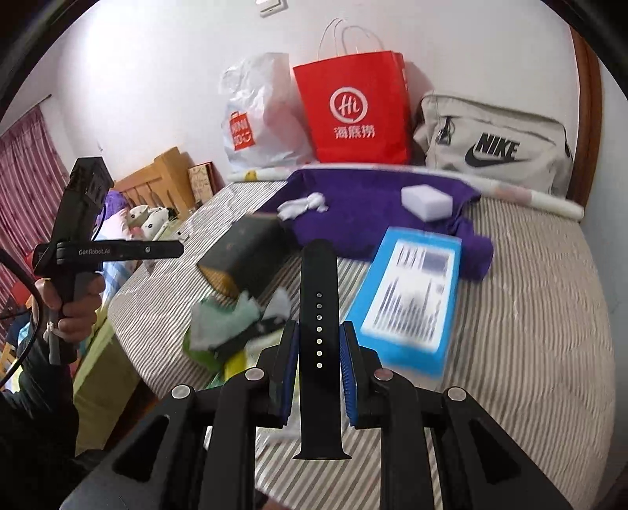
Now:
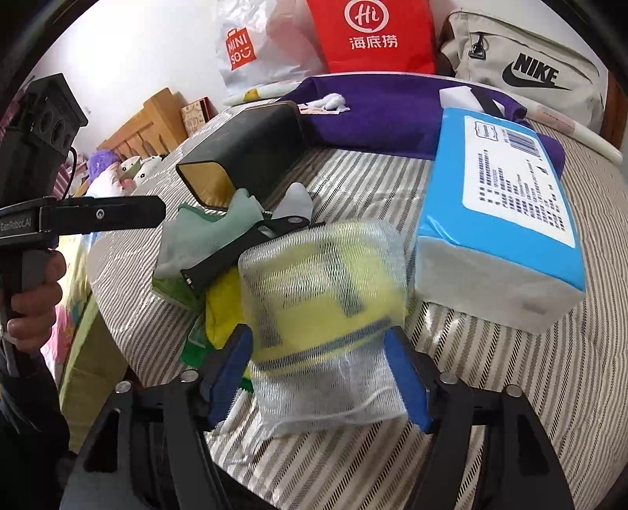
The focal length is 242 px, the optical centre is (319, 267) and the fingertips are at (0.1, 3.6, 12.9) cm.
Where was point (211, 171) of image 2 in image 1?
[222, 274]
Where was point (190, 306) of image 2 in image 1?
[210, 368]
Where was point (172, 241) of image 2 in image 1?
[201, 327]
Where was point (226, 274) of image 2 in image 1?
[237, 353]
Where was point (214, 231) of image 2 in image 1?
[228, 324]
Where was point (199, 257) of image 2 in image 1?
[220, 340]
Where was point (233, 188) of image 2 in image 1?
[237, 289]
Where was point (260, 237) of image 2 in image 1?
[256, 331]
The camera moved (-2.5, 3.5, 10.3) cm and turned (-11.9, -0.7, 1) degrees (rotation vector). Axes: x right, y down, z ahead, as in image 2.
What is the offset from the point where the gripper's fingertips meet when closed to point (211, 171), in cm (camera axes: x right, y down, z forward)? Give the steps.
Same point in image 1: (222, 274)
Lens distortion: too large to triangulate
Estimated depth ≈ 17.6 cm
Right of the camera ≈ -8.9 cm
Down from the camera ≈ -8.0 cm
Offset = (right, down, depth) - fingertips = (-8.9, -8.0, 17.6) - (0.1, 3.6, 12.9) = (-9.0, -11.6, 4.7) cm
Between the fingers? no
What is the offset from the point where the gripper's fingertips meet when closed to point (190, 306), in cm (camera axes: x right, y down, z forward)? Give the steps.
Same point in image 1: (210, 368)
Lens distortion: too large to triangulate
Estimated depth ≈ 14.6 cm
Right of the camera ≈ -8.7 cm
Down from the camera ≈ 2.6 cm
Offset = (right, down, depth) - fingertips = (-8.7, 2.6, 14.6) - (0.1, 3.6, 12.9) = (-8.8, -1.0, 1.7) cm
Between the fingers? no
